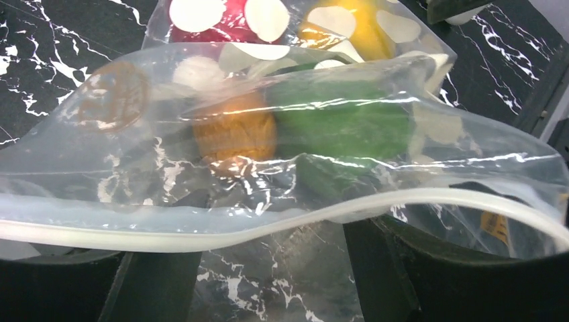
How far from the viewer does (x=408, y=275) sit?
74mm

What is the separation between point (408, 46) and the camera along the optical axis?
172mm

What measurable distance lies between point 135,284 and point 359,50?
15.9cm

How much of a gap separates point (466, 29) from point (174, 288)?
40.4 centimetres

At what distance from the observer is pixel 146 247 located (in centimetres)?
8.2

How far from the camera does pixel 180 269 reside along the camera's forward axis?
0.11 metres

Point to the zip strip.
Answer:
(268,226)

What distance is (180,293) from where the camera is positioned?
0.11 metres

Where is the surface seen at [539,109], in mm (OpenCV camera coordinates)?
(308, -64, 338)

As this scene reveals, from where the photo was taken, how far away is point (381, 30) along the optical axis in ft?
0.57

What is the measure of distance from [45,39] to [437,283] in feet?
0.85

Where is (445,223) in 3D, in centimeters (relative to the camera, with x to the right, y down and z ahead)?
(14.6, 5.2, 25.3)

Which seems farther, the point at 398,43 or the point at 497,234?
the point at 497,234

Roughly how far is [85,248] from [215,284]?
11.8cm

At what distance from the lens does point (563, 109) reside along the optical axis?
35.1cm

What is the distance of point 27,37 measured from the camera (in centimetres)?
19.3

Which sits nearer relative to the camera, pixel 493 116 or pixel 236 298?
pixel 236 298

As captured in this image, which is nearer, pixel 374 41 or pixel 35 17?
pixel 374 41
